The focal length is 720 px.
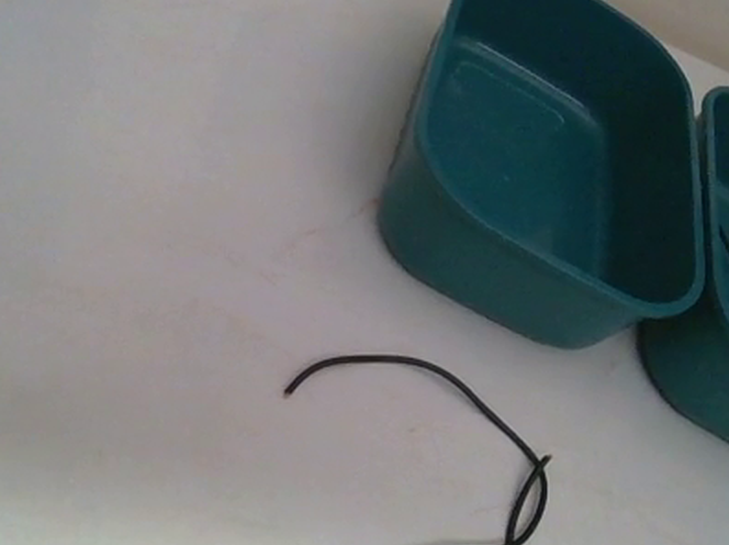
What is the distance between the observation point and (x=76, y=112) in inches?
13.04

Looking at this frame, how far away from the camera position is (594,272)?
42.9cm

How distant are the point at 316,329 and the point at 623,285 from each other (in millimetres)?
184

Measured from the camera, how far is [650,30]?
0.658 m

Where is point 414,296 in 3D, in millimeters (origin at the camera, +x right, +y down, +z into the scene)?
(24, 12, 362)

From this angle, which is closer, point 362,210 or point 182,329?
point 182,329

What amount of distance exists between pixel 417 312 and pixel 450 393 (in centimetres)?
4.4

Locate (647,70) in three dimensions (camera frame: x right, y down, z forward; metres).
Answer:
(0.181, -0.129, 0.487)

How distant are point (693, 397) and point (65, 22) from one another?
1.228ft

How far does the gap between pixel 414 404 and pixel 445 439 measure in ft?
0.069

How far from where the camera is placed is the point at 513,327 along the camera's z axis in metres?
0.372

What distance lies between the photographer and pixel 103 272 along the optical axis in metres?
0.293

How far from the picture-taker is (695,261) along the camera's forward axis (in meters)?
0.367

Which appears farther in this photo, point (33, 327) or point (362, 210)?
point (362, 210)

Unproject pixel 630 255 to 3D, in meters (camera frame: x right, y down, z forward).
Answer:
(0.149, -0.009, 0.418)

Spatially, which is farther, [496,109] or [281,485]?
[496,109]

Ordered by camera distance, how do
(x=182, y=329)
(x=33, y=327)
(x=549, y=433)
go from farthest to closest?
(x=549, y=433), (x=182, y=329), (x=33, y=327)

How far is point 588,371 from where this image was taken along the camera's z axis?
1.273 ft

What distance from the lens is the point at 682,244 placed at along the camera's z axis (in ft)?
1.261

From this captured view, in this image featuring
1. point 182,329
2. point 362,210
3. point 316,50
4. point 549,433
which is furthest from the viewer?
point 316,50

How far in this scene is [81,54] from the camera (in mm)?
352

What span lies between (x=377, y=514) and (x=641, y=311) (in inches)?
5.88

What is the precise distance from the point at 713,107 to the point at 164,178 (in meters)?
0.359
